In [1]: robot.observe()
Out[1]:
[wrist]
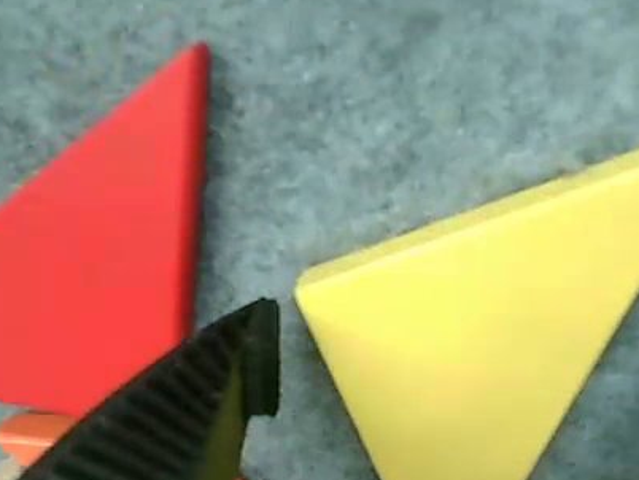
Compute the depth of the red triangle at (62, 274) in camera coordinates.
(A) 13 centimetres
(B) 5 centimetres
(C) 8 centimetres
(A) 13 centimetres
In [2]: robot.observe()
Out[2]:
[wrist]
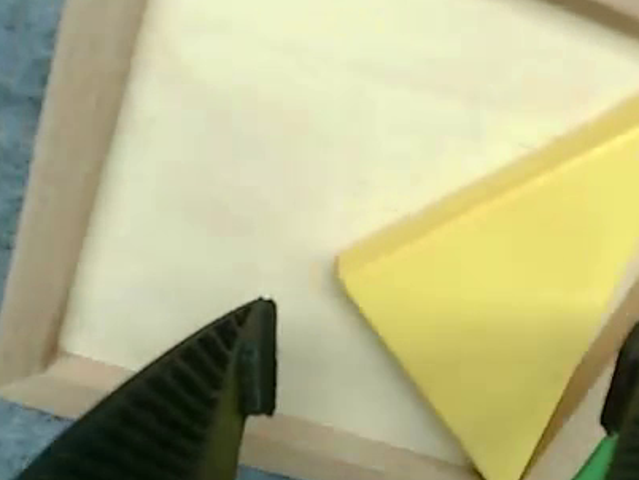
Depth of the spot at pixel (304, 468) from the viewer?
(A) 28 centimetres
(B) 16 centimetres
(B) 16 centimetres
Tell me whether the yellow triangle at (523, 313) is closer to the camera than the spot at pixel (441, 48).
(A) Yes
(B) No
(B) No
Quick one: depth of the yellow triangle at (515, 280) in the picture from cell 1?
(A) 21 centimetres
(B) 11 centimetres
(B) 11 centimetres
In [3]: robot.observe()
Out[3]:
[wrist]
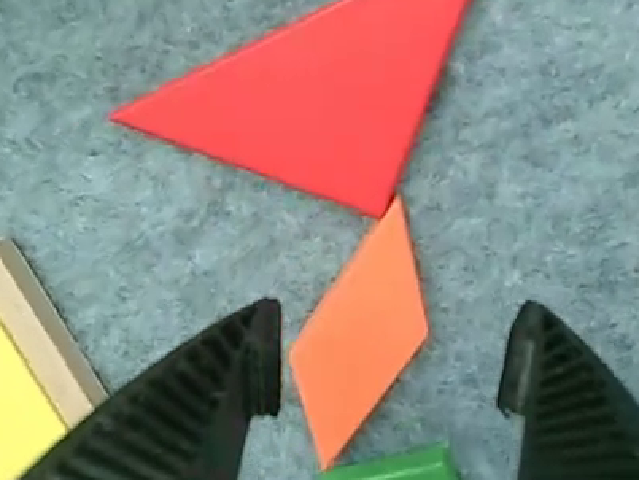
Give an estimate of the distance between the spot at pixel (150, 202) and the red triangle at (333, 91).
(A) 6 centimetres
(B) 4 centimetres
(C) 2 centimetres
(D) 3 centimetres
(A) 6 centimetres
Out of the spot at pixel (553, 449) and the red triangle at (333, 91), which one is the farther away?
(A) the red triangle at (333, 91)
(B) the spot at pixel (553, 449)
(A) the red triangle at (333, 91)
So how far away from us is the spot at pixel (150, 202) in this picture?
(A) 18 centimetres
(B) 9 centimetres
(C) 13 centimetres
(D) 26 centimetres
(A) 18 centimetres
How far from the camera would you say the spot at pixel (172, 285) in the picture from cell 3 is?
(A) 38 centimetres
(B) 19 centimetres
(B) 19 centimetres
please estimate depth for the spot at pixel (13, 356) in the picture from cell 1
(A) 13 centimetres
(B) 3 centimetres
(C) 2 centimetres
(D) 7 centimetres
(A) 13 centimetres
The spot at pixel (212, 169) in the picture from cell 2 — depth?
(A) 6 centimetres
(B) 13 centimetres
(B) 13 centimetres
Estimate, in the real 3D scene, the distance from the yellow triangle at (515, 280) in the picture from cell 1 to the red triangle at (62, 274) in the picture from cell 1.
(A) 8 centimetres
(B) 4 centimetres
(A) 8 centimetres
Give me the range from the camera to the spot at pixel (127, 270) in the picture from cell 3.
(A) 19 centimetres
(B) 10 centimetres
(A) 19 centimetres
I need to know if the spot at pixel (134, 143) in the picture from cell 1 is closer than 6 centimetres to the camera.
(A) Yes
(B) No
(B) No
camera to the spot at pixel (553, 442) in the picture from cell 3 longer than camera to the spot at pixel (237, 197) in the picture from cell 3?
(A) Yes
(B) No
(B) No
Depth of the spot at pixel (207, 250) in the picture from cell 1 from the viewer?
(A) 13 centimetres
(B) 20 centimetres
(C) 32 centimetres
(A) 13 centimetres
